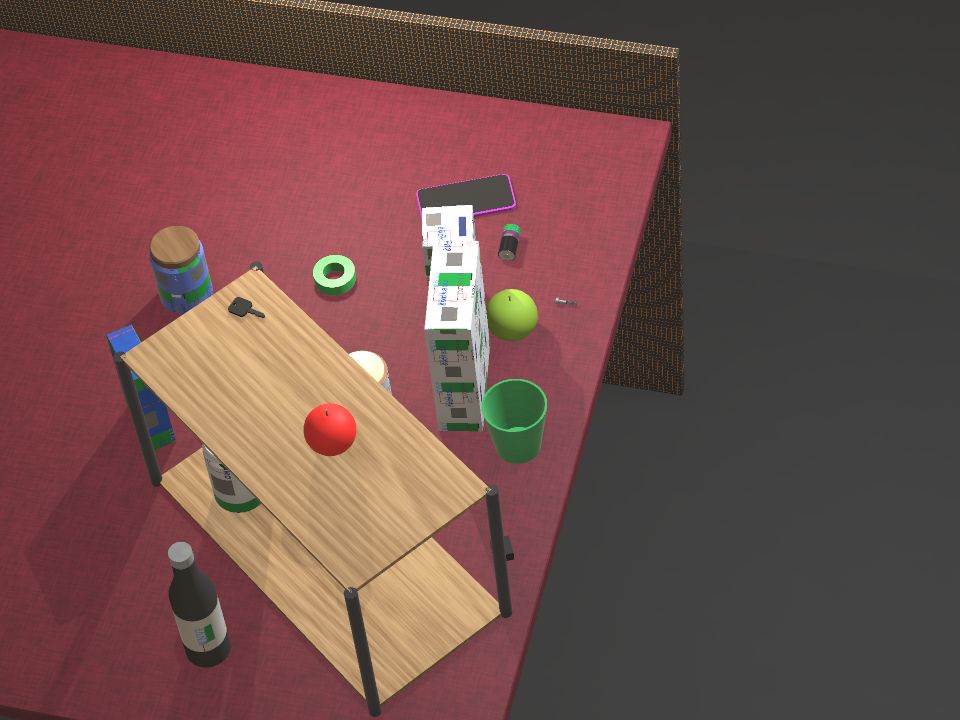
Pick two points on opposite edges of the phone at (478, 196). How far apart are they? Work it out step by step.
Real size ≈ 13.9 cm
Edges: (419, 207), (512, 191)
Size in pixels = √((512 − 419)² + (207 − 191)²) = 94 px
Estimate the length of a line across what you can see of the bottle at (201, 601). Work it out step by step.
Real size ≈ 5.8 cm
Edges: (173, 610), (217, 597)
Size in pixels = √((217 − 173)² + (610 − 597)²) = 46 px
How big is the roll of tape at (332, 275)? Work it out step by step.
Real size ≈ 5.9 cm
Edges: (314, 279), (354, 271)
Size in pixels = √((354 − 314)² + (279 − 271)²) = 41 px
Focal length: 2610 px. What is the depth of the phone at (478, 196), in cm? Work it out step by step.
Depth = focal length × real size / size in pixels = 2610 × 13.9 / 94 = 385.9 cm
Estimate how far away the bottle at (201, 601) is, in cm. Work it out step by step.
Depth = focal length × real size / size in pixels = 2610 × 5.8 / 46 = 329.1 cm
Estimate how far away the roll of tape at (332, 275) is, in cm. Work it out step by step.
Depth = focal length × real size / size in pixels = 2610 × 5.9 / 41 = 375.6 cm
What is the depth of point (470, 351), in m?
3.478
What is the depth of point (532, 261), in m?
3.801
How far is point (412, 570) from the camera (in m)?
3.484
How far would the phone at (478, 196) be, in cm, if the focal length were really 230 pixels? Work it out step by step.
Depth = focal length × real size / size in pixels = 230 × 13.9 / 94 = 34.0 cm
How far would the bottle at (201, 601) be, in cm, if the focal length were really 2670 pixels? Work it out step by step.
Depth = focal length × real size / size in pixels = 2670 × 5.8 / 46 = 336.7 cm
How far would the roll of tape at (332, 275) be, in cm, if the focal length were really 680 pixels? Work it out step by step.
Depth = focal length × real size / size in pixels = 680 × 5.9 / 41 = 97.9 cm
